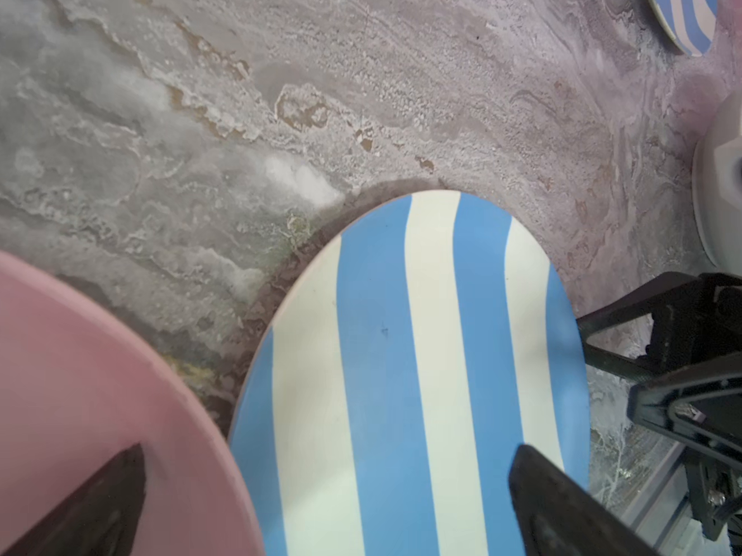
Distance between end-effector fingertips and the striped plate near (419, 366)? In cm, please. 6.8 centimeters
